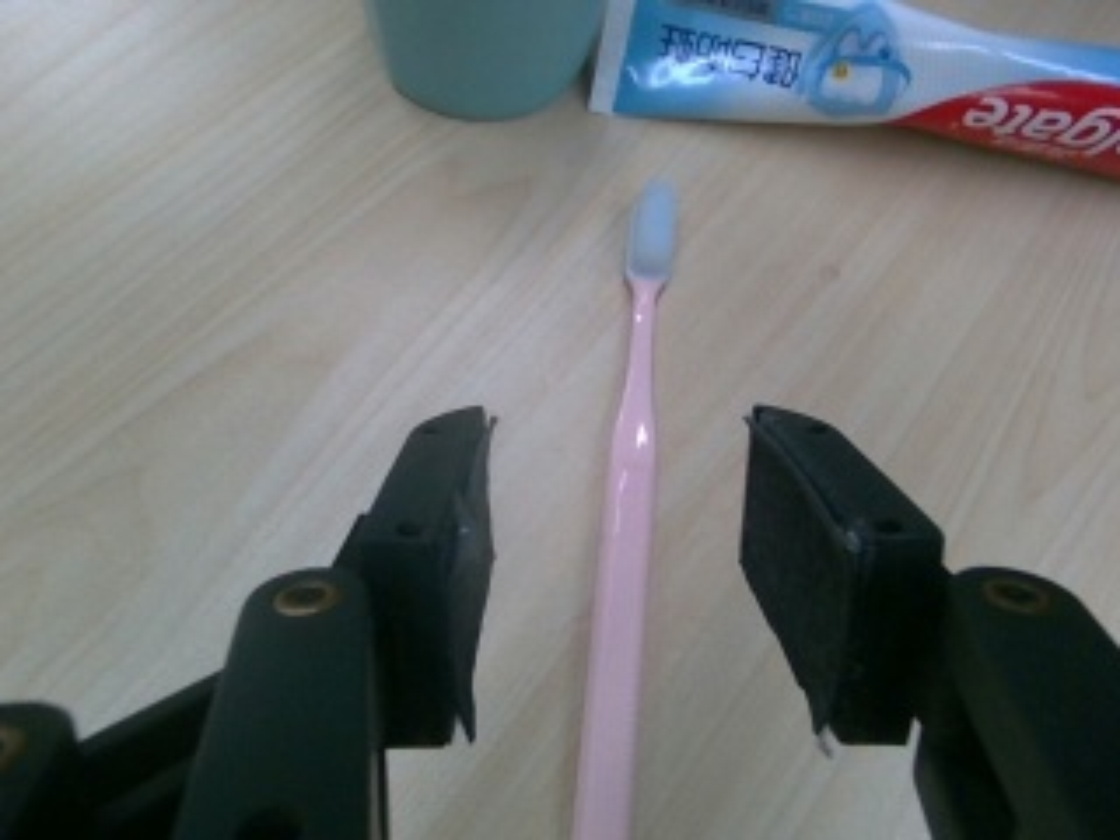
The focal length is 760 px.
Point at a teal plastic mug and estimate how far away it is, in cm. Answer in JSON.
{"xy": [488, 57], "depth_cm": 20.7}
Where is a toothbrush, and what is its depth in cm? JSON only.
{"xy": [610, 715], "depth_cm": 17.4}
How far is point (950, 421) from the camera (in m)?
0.21
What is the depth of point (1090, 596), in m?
0.20
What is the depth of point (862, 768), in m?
0.18
